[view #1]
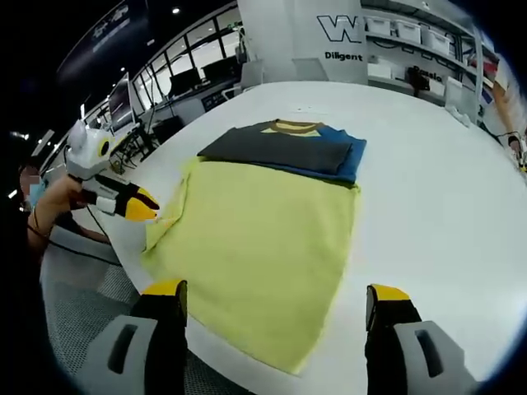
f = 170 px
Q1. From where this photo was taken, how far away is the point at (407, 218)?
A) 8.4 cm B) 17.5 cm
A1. B)

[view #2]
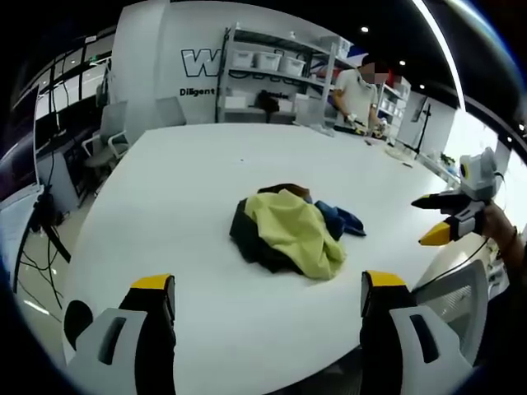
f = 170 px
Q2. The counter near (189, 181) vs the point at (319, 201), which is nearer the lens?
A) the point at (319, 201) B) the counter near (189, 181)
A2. A)

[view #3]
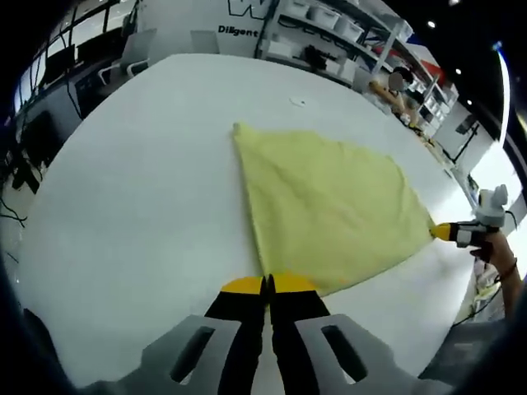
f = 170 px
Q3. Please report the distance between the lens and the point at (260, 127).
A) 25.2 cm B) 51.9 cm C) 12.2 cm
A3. A)

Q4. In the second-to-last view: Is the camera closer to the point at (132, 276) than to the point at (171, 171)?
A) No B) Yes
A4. B)

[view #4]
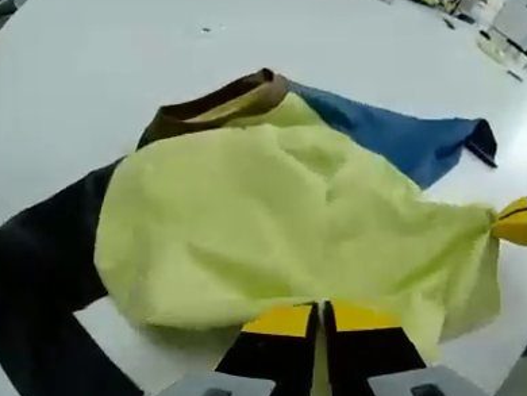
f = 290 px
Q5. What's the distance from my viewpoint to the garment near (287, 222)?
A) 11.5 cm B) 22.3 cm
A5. B)

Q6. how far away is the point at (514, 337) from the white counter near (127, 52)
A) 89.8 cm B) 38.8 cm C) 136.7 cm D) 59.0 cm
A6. D)

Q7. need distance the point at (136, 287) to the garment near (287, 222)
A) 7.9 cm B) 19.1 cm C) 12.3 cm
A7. C)

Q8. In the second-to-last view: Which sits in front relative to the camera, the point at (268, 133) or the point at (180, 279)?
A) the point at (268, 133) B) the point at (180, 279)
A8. B)

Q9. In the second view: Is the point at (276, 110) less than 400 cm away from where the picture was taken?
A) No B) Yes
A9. B)

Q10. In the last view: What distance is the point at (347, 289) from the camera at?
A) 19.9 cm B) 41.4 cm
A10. A)

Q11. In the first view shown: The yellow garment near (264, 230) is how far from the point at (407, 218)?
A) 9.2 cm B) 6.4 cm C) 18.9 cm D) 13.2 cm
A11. C)

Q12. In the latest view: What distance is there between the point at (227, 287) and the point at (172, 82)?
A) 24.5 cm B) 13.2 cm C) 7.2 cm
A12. A)

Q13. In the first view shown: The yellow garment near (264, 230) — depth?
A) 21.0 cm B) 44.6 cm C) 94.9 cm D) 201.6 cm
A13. A)

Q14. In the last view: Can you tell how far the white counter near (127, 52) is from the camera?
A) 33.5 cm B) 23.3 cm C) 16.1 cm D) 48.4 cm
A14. A)

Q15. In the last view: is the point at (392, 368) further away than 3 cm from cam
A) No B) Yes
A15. B)

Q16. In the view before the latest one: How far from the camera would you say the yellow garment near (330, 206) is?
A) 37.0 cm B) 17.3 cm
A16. B)

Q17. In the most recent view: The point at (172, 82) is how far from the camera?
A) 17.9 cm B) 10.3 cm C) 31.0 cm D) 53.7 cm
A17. C)

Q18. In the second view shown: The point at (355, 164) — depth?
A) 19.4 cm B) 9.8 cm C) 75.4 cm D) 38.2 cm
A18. C)

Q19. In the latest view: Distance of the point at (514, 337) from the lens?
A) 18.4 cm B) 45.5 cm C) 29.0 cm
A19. A)

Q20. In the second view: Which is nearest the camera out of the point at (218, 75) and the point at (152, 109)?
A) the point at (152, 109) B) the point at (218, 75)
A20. A)

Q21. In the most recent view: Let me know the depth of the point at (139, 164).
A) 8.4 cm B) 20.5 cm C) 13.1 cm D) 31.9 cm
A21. B)

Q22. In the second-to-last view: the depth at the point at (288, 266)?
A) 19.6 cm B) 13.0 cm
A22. B)

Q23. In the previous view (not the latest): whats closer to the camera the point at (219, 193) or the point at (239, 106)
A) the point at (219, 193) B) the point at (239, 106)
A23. A)

